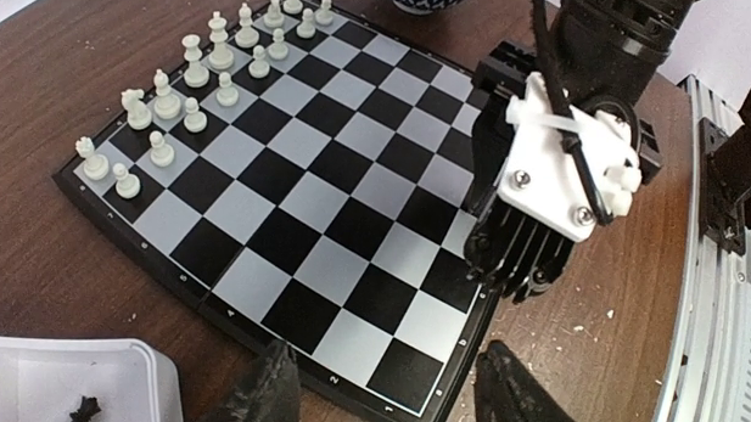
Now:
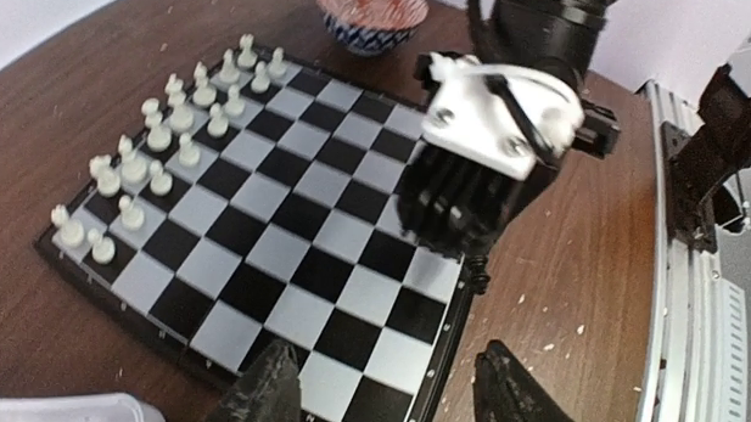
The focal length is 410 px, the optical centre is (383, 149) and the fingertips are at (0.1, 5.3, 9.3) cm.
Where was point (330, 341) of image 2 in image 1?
[361, 300]
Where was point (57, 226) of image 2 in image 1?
[82, 157]
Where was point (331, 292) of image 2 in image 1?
[367, 248]
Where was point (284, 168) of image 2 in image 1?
[325, 116]
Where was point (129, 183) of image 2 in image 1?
[161, 118]
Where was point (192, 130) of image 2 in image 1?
[232, 70]
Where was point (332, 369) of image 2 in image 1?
[361, 329]
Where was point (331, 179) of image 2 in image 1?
[374, 132]
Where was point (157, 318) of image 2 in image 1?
[178, 261]
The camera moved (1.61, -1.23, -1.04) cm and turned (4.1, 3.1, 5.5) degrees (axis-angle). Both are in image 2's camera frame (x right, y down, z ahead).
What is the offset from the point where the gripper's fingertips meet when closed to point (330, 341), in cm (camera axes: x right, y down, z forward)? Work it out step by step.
Same point in image 1: (361, 300)
Lens distortion: too large to triangulate
Depth by eye ≈ 21.5 cm
Right of the camera ≈ -3.0 cm
Down from the camera ≈ 10.9 cm
From the fingertips = (right, down, depth) − fingertips = (-3.0, 10.9, 21.5) − (0.1, 5.3, 9.3) = (-3.1, 5.6, 12.2) cm
Between the fingers? no
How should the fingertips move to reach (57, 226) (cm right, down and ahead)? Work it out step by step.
Same point in image 1: (82, 157)
Lens distortion: too large to triangulate
Depth by eye ≈ 22.2 cm
Right of the camera ≈ -22.9 cm
Down from the camera ≈ 5.5 cm
From the fingertips = (right, down, depth) − fingertips = (-22.9, 5.5, 22.2) − (0.1, 5.3, 9.3) = (-23.0, 0.2, 12.9) cm
Between the fingers? no
